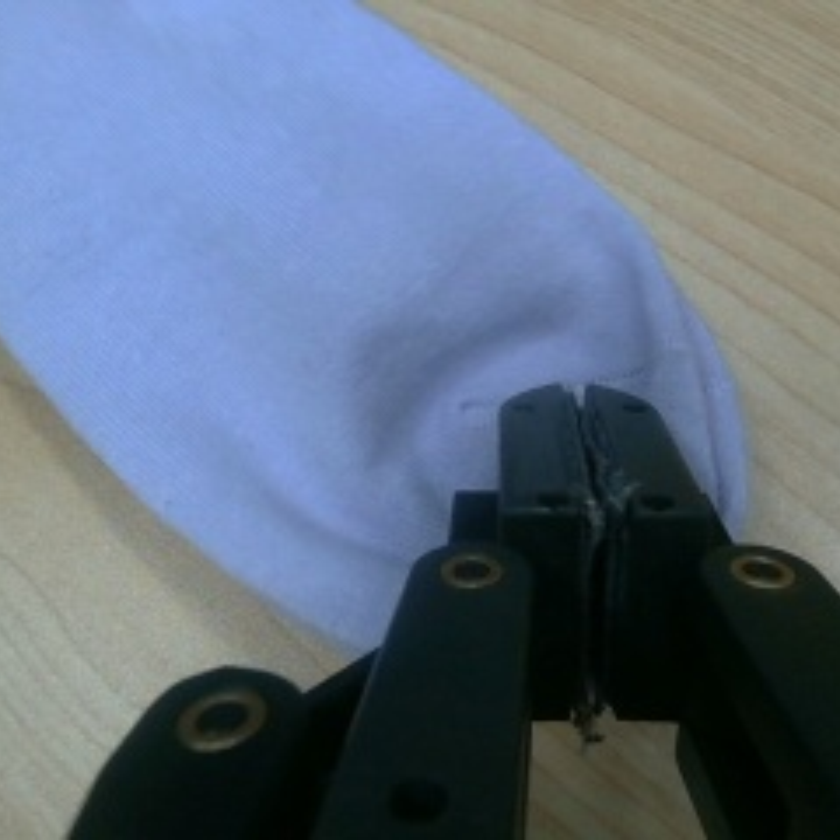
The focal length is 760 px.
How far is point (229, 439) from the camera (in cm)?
9.6
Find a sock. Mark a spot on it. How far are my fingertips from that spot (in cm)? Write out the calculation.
Where the fingertips would meet: at (555, 463), depth ≈ 11.2 cm
Sock: at (281, 253), depth ≈ 10.8 cm
Forward = object depth − fingertip depth = 10.8 − 11.2 = -0.4 cm
Right of the fingertips ≈ -3.9 cm
Down from the fingertips ≈ -3.0 cm
Distance = √(forward² + right² + down²) = √((-0.4)² + (-3.9)² + (-3.0)²) = 4.9 cm
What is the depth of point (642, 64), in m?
0.148
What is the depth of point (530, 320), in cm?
10.3
